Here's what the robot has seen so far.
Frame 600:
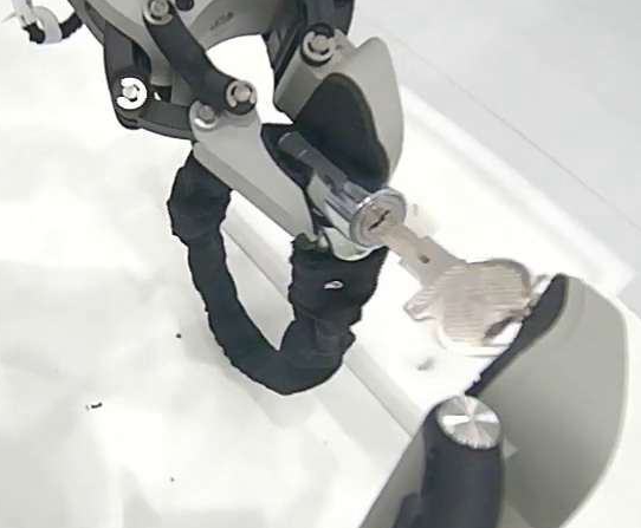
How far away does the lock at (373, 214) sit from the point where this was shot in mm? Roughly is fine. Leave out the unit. 172
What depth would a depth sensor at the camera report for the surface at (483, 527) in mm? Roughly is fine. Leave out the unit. 80
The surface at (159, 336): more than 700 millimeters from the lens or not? no
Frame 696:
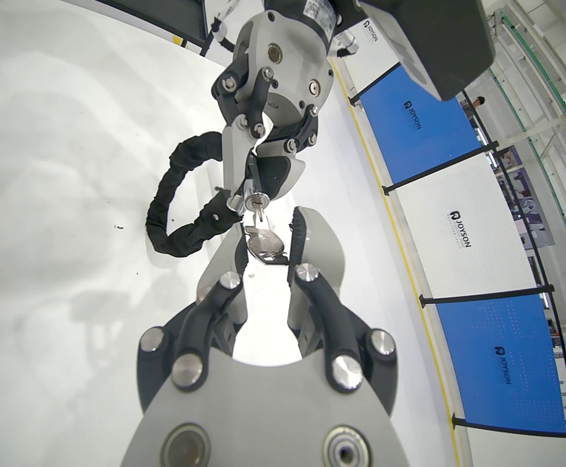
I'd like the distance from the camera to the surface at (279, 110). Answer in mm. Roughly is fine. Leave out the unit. 158
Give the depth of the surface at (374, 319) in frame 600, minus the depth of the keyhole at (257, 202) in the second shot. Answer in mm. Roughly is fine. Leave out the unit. 291
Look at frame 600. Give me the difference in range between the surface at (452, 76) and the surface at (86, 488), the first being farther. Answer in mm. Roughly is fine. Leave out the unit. 1095
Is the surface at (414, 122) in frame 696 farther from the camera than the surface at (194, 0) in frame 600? yes
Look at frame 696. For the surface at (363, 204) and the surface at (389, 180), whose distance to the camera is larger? surface at (389, 180)
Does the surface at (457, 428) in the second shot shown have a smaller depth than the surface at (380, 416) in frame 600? no
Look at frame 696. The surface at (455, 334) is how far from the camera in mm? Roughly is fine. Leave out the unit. 2418
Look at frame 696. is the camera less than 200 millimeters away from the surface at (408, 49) yes
